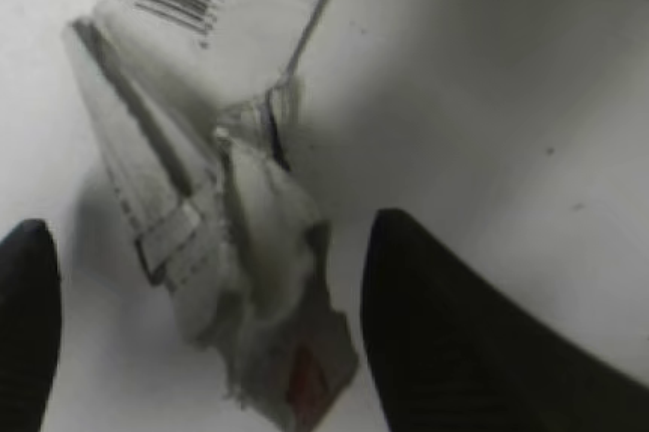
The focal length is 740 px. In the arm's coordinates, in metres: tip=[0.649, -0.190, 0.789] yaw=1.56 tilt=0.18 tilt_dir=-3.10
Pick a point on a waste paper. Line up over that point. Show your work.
Waste paper: at (219, 193)
Going straight down, the gripper lands at: (213, 275)
Gap right in the picture ≈ 0.001 m
Gap up in the picture ≈ 0.016 m
Picture right, in the arm's axes = (cos(yaw), sin(yaw)) = (cos(1.56), sin(1.56)) = (0.011, 1.000)
Picture up, in the arm's axes = (-sin(yaw), cos(yaw)) = (-1.000, 0.011)
Move = gap right × picture right + gap up × picture up = 0.001 × (0.011, 1.000) + 0.016 × (-1.000, 0.011) = (-0.016, 0.001) m
Goal = tip + move = (0.649, -0.190) + (-0.016, 0.001) = (0.633, -0.189) m
Length of the move = √((-0.016)² + 0.001²) = 0.016 m
Lined up to begin with (within 0.02 m)? 0.016 < 0.02, so yes
